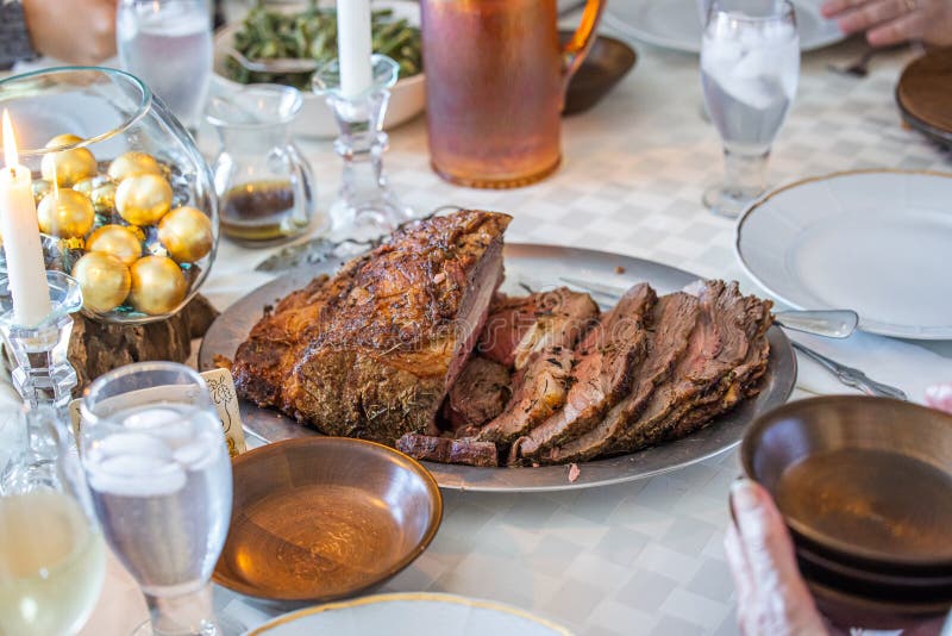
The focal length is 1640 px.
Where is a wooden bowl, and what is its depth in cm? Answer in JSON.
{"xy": [325, 518], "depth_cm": 107.8}
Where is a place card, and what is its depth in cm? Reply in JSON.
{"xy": [219, 400], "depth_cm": 115.4}
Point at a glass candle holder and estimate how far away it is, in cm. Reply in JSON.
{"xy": [362, 153], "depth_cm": 148.8}
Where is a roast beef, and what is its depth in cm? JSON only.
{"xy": [386, 332], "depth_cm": 116.5}
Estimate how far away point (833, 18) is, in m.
1.88
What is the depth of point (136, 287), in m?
1.20
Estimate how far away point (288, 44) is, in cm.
177.4
